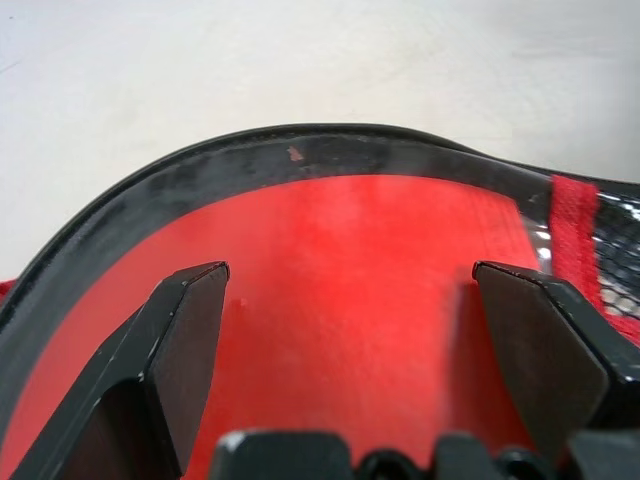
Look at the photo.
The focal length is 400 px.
range offset the point at (436,191) behind the point at (393,393):
1.3 inches
farther object (the point at (174,359) | the point at (8,312)):
The point at (8,312)
d(the point at (452,221), the point at (358,403)):
2.4 inches
distance camera to the point at (305,324):
4.1 inches
range the point at (436,191) to the point at (174,359):
3.7 inches
the point at (452,221) distance from viewpoint:
4.7 inches
